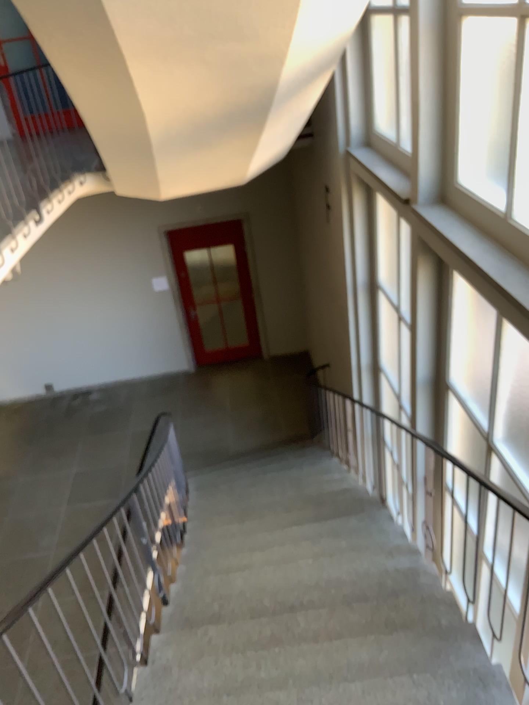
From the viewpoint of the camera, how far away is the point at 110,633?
2559 millimetres

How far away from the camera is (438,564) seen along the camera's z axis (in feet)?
11.7

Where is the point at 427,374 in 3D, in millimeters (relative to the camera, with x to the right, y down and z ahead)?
(1091, 198, 3947)

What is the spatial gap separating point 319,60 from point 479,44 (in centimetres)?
86

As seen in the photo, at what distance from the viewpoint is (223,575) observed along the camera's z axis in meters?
3.81

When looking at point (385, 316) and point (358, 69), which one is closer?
point (358, 69)

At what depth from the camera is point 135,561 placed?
10.2 ft

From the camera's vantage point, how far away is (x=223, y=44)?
2662mm

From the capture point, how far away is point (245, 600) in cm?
342

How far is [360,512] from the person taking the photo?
473cm

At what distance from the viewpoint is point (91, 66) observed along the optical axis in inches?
111

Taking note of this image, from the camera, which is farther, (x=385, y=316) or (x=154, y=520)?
(x=385, y=316)

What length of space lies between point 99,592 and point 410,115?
281 cm

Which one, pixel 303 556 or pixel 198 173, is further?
pixel 198 173

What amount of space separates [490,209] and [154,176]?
273cm

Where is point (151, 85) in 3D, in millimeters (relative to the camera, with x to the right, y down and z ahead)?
(-555, -1291, 2947)

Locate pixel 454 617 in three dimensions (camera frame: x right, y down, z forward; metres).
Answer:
(0.94, 1.34, 2.91)

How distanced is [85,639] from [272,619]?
3.95 feet

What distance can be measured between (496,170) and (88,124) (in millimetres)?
2365

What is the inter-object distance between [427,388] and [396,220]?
1303mm

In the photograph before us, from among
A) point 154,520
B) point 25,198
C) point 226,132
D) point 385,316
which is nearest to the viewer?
point 154,520

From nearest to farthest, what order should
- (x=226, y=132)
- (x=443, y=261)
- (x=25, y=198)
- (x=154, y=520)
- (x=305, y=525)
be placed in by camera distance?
(x=443, y=261), (x=154, y=520), (x=226, y=132), (x=25, y=198), (x=305, y=525)

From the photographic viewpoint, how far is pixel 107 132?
144 inches
